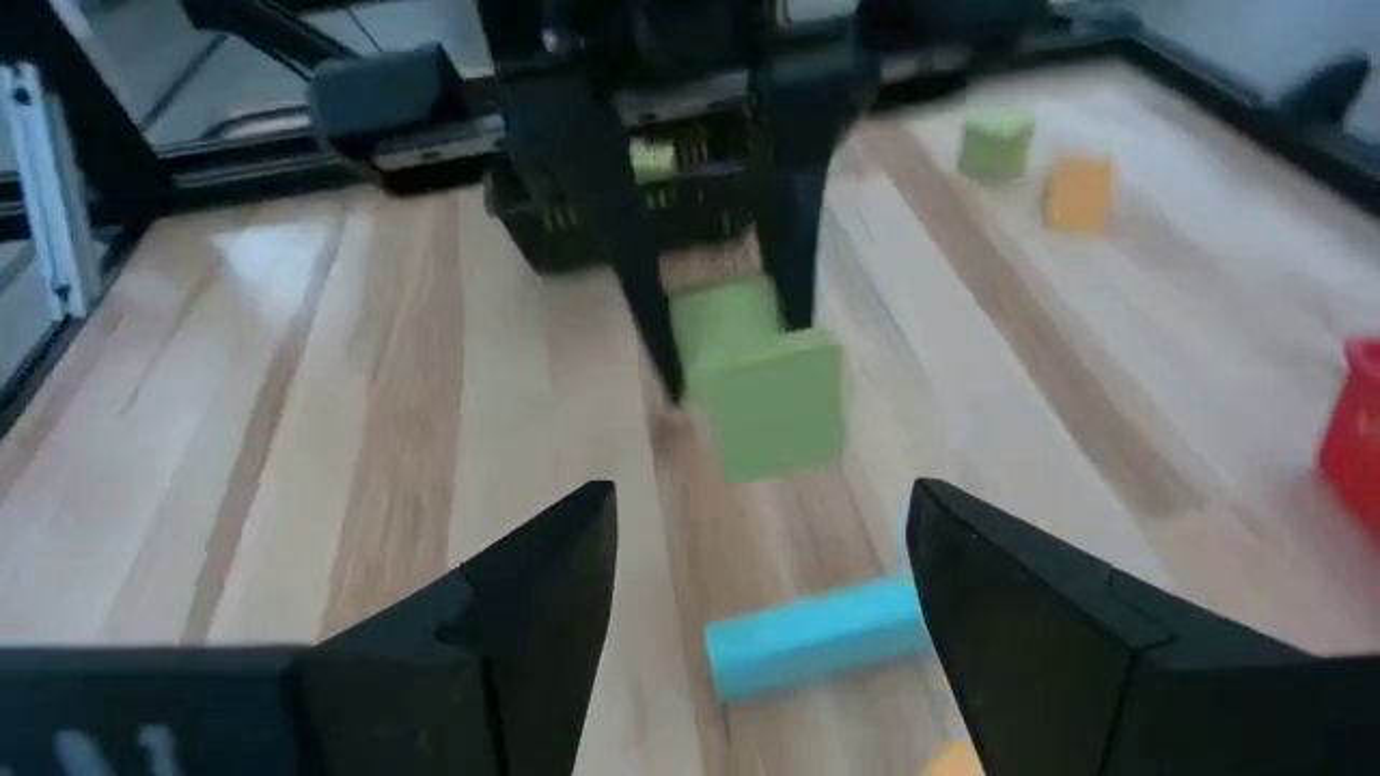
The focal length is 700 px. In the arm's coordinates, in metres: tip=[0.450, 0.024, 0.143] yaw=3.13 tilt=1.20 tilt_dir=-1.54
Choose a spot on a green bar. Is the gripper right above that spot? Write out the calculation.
Green bar: at (753, 378)
Where the gripper would land: below the picture
Gap right in the picture ≈ -0.001 m
Gap up in the picture ≈ 0.045 m
Picture right, in the arm's axes = (cos(yaw), sin(yaw)) = (cos(3.13), sin(3.13)) = (-1.000, 0.012)
Picture up, in the arm's axes = (-sin(yaw), cos(yaw)) = (-0.012, -1.000)
Move = gap right × picture right + gap up × picture up = -0.001 × (-1.000, 0.012) + 0.045 × (-0.012, -1.000) = (0.000, -0.045) m
Target = tip + move = (0.450, 0.024) + (0.000, -0.045) = (0.450, -0.021) m
Length of the move = √(0.000² + (-0.045)²) = 0.045 m
Lined up (within 0.02 m)? 0.045 ≥ 0.02, so no
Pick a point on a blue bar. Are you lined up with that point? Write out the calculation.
Blue bar: at (816, 632)
Where the gripper would land: below the picture
Gap right in the picture ≈ 0.013 m
Gap up in the picture ≈ 0.039 m
Picture right, in the arm's axes = (cos(yaw), sin(yaw)) = (cos(3.13), sin(3.13)) = (-1.000, 0.012)
Picture up, in the arm's axes = (-sin(yaw), cos(yaw)) = (-0.012, -1.000)
Move = gap right × picture right + gap up × picture up = 0.013 × (-1.000, 0.012) + 0.039 × (-0.012, -1.000) = (-0.013, -0.039) m
Target = tip + move = (0.450, 0.024) + (-0.013, -0.039) = (0.437, -0.015) m
Length of the move = √((-0.013)² + (-0.039)²) = 0.041 m
Lined up (within 0.02 m)? 0.041 ≥ 0.02, so no
